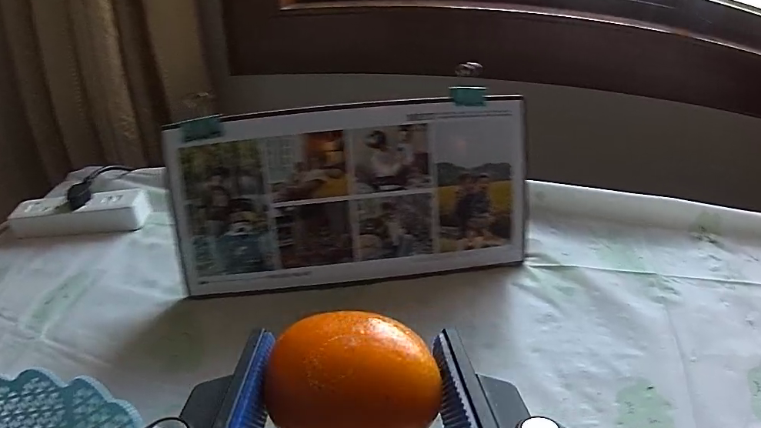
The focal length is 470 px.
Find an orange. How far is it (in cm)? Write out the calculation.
Pixel: (353, 384)
Opposite edges: (263, 393), (439, 377)
Size in the image = √((439 − 263)² + (393 − 377)²) = 177 px
Actual size ≈ 3.9 cm
Depth = focal length × actual size / size in the image = 470 × 3.9 / 177 = 10.4 cm
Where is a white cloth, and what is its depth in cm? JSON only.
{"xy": [648, 322], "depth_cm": 32.0}
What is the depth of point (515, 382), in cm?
29.1
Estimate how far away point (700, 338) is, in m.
0.296
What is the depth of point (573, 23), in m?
0.625
